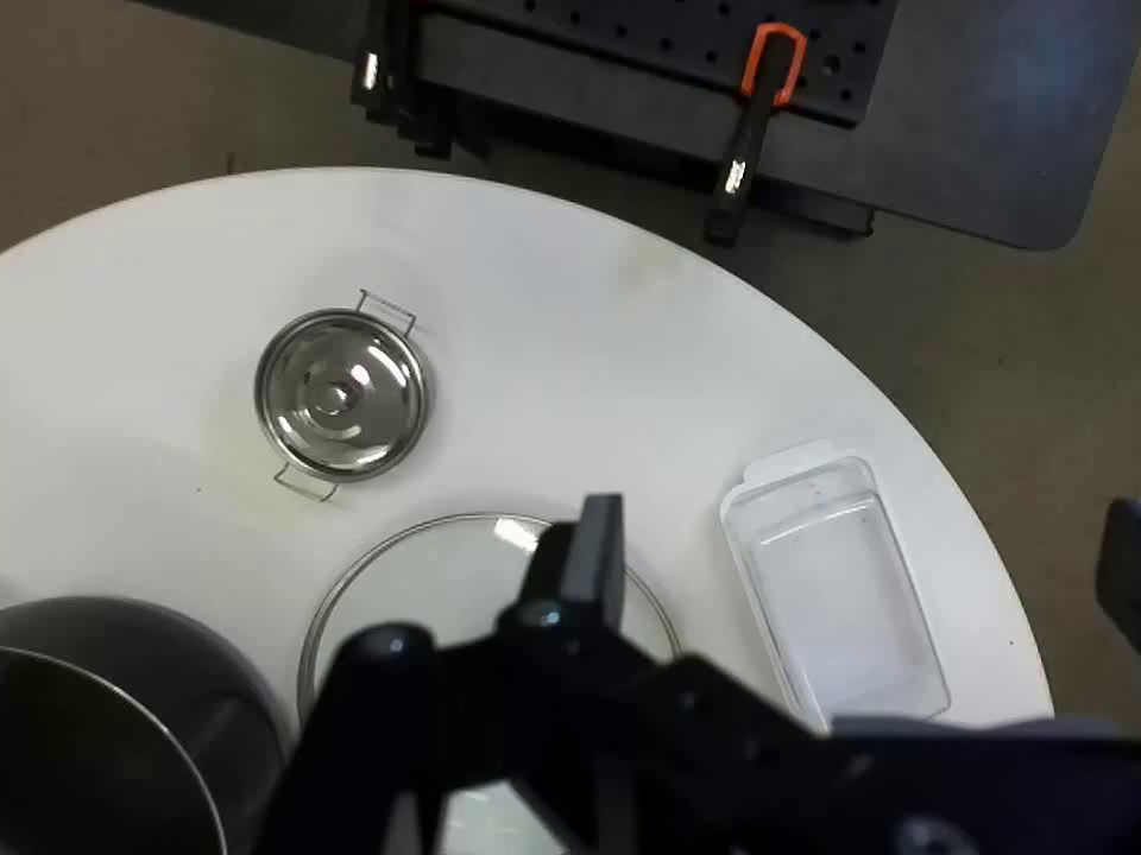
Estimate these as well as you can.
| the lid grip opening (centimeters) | 10 |
